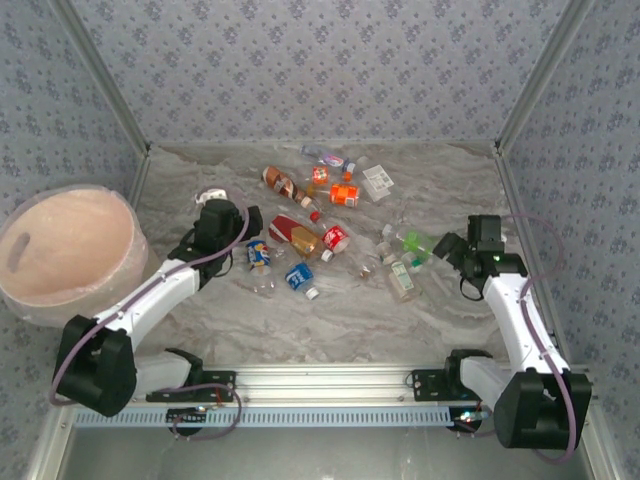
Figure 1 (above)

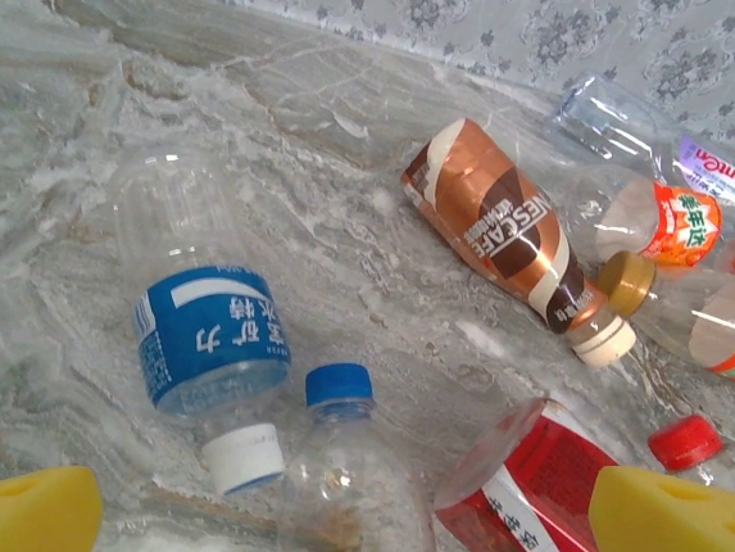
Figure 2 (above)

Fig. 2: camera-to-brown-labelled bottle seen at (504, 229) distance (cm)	27.9
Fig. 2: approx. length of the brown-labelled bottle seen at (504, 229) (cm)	16.2
